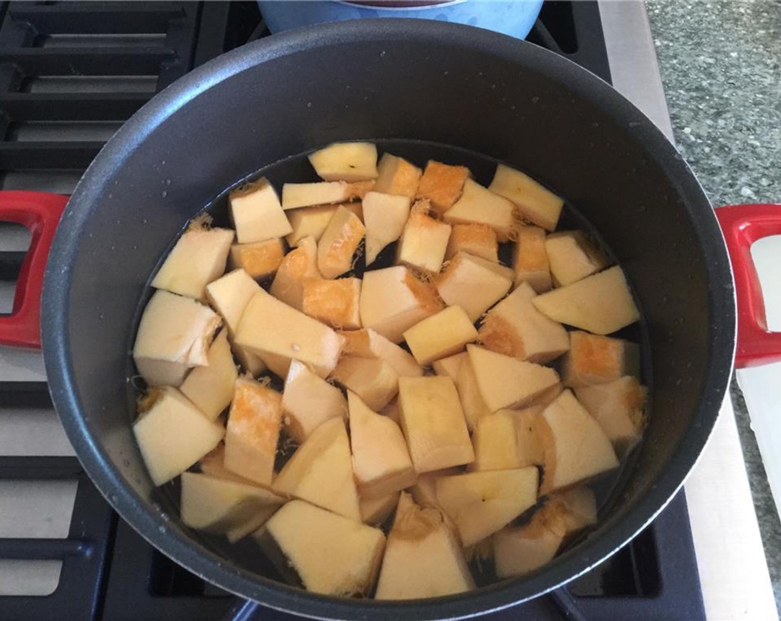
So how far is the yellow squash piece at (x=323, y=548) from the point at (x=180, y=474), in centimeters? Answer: 7.3cm
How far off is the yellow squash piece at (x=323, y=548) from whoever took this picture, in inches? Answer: 16.2in
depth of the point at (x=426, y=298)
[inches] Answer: 19.0in
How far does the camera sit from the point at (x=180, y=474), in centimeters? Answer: 44.2cm
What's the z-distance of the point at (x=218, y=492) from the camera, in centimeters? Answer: 43.2cm
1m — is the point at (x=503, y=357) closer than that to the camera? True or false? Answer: true
